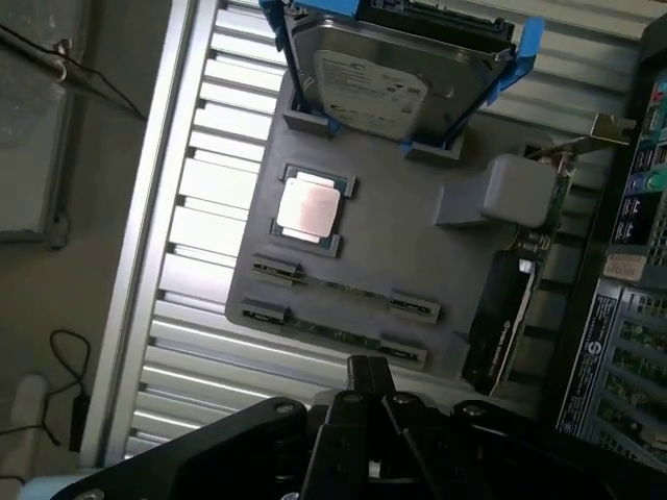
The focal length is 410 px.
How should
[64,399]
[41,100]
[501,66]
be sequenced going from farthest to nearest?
1. [64,399]
2. [41,100]
3. [501,66]

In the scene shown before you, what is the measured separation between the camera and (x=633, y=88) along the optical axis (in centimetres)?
30.2

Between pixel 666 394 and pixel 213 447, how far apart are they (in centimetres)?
28.4

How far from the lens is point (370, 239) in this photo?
32.2cm

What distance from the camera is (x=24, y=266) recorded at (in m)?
1.195

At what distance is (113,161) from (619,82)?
1210 mm

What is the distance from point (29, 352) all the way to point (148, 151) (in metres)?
1.220

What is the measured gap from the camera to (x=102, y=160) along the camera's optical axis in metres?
1.167

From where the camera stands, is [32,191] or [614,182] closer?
[614,182]

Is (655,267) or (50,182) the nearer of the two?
(655,267)

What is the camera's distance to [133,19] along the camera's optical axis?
3.729 ft

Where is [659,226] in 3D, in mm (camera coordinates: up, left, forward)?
(18, -210, 261)

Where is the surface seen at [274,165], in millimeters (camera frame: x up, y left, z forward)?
(70, 45, 322)

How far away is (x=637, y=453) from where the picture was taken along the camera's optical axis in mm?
259

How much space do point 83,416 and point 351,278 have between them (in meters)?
1.255

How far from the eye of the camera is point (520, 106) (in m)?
0.321

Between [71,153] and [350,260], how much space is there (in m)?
1.179

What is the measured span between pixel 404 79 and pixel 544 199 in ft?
0.294

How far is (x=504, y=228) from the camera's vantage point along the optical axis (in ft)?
1.044

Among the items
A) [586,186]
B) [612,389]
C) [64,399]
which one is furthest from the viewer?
[64,399]

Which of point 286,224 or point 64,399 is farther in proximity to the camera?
point 64,399

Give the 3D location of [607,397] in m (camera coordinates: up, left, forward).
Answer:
(-0.103, -0.199, 0.293)

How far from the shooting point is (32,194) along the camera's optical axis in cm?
105.5
